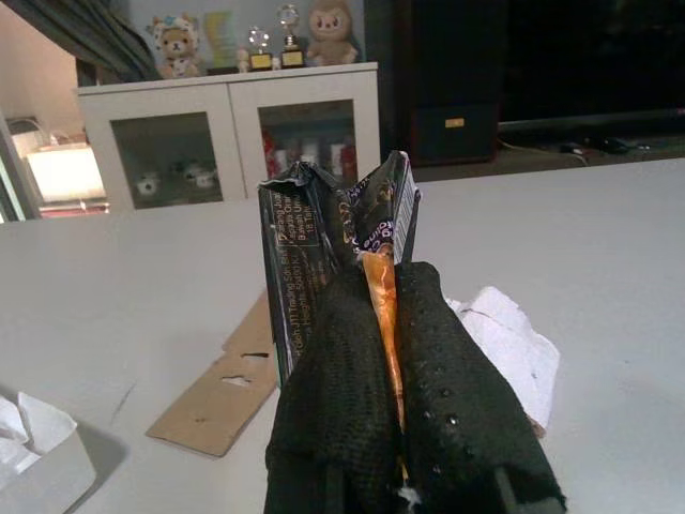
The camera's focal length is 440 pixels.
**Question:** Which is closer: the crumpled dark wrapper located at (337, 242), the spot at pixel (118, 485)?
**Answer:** The crumpled dark wrapper located at (337, 242).

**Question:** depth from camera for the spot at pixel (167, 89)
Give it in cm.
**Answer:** 100.7 cm.

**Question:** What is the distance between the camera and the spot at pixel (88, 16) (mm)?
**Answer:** 1201 mm.

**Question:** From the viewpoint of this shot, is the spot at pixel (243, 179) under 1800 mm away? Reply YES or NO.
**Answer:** YES.

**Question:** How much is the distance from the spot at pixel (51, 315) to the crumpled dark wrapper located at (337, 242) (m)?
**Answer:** 0.362 m.

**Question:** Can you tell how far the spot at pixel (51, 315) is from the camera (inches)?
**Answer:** 14.7 in.

